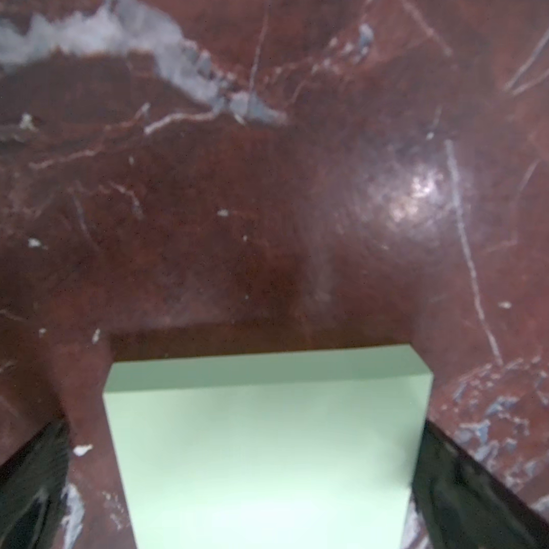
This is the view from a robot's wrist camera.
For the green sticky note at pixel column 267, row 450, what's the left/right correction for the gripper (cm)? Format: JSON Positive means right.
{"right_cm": 0.7}

